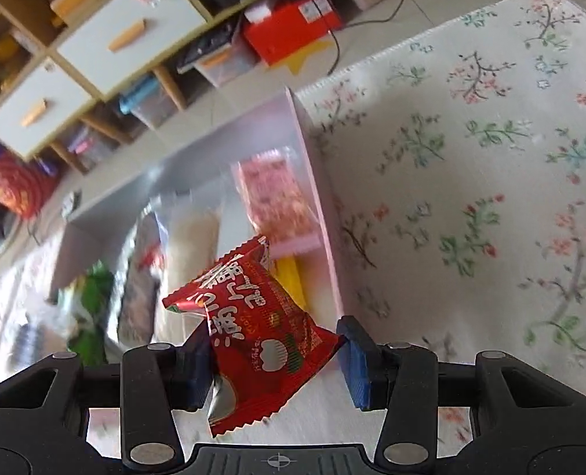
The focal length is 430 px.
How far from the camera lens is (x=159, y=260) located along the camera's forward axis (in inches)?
11.37

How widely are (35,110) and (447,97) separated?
3.816ft

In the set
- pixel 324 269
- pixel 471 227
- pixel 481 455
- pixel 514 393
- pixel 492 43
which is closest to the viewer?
pixel 481 455

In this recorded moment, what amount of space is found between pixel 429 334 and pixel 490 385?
0.459 feet

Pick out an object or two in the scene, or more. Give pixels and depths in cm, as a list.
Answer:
- little red snack bag (257, 322): 12.2 cm

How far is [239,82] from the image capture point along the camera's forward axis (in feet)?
3.55

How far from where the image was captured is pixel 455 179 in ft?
0.81

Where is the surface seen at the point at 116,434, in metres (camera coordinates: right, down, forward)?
(-0.126, 0.143, 0.272)

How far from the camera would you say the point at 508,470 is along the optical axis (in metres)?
0.05

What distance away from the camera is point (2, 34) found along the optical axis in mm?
968

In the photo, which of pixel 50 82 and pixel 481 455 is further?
pixel 50 82

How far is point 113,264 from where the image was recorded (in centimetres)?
37.3

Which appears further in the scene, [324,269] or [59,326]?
[59,326]

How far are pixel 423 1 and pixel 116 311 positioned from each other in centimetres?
94.0

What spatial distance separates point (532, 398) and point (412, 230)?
0.583 feet

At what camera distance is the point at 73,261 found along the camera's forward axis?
36.2 centimetres

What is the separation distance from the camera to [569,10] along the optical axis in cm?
25.5

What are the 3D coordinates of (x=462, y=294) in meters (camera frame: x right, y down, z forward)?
(0.087, 0.030, 0.210)
